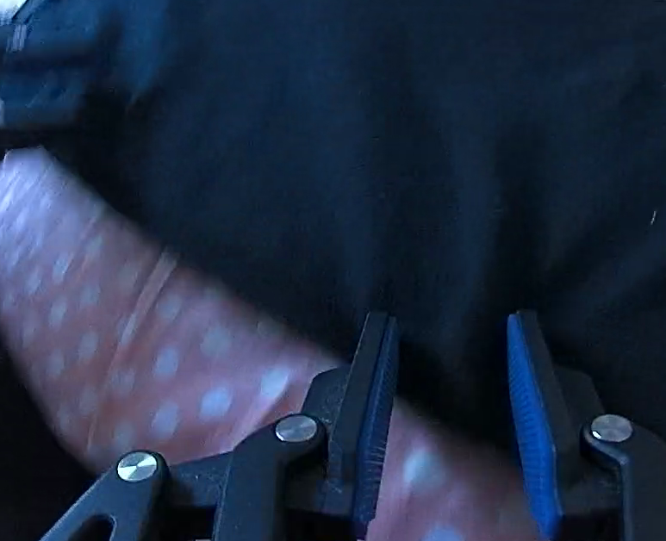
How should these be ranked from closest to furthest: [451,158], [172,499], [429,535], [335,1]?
[172,499] → [429,535] → [451,158] → [335,1]

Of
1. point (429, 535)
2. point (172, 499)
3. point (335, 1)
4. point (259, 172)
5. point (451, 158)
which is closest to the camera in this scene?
point (172, 499)

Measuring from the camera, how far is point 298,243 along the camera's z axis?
0.15 metres

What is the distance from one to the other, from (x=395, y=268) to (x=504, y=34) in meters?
0.09

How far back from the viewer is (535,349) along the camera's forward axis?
95 mm

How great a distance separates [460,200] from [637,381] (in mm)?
65

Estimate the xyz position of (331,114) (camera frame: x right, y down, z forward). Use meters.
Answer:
(-0.001, -0.049, 0.164)

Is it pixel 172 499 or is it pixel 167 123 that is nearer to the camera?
pixel 172 499

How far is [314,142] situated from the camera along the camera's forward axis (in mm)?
162

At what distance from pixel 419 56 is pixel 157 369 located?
132mm

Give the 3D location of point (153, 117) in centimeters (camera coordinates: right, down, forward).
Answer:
(-7.5, -5.9, 20.2)

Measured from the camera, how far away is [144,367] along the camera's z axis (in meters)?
0.16

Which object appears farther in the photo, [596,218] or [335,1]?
[335,1]

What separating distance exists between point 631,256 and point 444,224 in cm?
4.9

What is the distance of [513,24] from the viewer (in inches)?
6.24

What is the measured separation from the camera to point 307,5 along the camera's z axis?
197 millimetres

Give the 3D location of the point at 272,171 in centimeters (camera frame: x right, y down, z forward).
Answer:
(-2.0, -3.1, 16.5)

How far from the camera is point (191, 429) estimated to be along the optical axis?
0.479 ft

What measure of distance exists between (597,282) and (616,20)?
9.8 cm

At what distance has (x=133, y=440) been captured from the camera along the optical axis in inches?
5.96

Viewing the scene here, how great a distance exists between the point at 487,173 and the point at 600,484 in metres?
0.09

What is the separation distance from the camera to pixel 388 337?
10.5cm

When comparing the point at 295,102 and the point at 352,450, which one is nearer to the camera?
the point at 352,450
